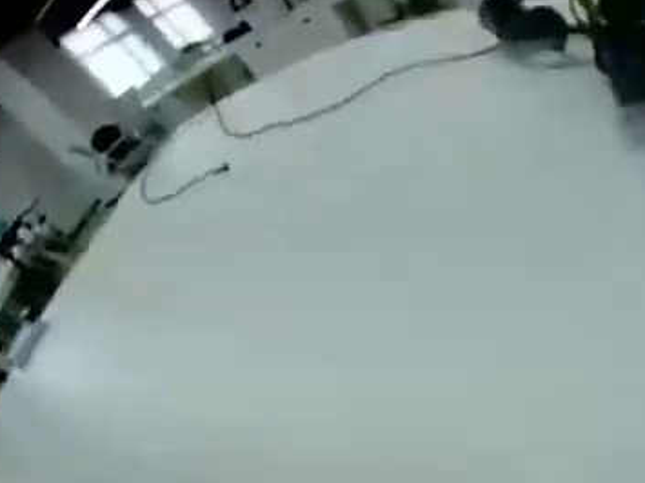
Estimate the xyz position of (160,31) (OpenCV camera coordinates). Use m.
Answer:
(-2.048, -3.232, 4.685)

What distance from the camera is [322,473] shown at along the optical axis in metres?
0.20

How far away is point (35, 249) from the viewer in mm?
1828

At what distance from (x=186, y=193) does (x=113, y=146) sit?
9.855ft

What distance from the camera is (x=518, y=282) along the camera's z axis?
0.25m

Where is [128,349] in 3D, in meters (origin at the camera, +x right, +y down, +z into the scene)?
(-0.230, 0.123, 0.401)

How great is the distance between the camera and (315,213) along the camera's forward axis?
416mm

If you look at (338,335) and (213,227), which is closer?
(338,335)

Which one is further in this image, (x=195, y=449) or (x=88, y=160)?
(x=88, y=160)

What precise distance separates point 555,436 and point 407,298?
0.14 meters

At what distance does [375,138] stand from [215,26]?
5.45 metres

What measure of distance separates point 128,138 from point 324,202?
331.7 centimetres

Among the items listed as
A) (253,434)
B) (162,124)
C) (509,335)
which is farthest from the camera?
(162,124)

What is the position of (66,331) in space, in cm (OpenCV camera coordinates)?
(-44.1, 13.8, 54.5)

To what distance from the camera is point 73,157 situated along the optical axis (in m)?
3.68

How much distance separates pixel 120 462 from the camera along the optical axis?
10.77 inches

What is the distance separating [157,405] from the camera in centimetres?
30.9

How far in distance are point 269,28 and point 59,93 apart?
245.0 cm

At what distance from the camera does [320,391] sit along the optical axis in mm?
251

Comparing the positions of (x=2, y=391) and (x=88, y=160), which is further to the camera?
(x=88, y=160)

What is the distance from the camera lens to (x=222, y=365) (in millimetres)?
312

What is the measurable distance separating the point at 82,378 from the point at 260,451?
0.33m

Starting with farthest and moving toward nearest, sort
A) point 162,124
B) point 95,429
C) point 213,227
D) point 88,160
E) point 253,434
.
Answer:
point 88,160, point 162,124, point 213,227, point 95,429, point 253,434
